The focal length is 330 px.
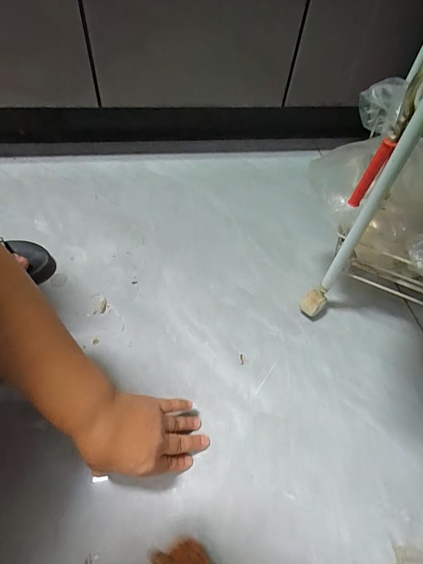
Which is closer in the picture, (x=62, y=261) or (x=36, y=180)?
(x=62, y=261)

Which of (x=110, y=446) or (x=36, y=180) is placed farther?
(x=36, y=180)

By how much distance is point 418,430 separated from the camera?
453mm

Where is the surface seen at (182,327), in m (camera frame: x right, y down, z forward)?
(-0.045, 0.069, 0.513)

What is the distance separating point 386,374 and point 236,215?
37.0 cm

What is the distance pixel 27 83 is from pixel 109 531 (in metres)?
0.806

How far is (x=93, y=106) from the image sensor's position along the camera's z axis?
67.3 centimetres

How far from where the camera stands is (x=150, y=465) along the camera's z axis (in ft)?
1.104

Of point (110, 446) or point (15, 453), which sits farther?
point (15, 453)

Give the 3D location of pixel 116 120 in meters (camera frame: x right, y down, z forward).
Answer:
(-0.201, -0.341, 0.704)

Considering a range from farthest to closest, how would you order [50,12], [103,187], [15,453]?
[103,187] > [50,12] > [15,453]

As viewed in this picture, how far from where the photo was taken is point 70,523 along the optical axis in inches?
14.46

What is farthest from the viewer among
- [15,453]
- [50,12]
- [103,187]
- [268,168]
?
[268,168]

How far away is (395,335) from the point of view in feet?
1.740

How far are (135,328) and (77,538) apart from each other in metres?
0.255

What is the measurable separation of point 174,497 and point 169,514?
16 mm

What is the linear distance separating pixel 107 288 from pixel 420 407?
498mm

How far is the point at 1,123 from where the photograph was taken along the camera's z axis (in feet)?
2.544

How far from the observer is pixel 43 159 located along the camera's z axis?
2.428 feet

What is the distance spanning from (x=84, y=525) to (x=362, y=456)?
337mm

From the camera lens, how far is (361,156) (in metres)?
0.464

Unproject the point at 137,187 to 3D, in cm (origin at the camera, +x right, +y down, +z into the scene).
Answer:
(-15.1, -19.4, 68.4)

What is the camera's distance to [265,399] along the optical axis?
1.486 ft
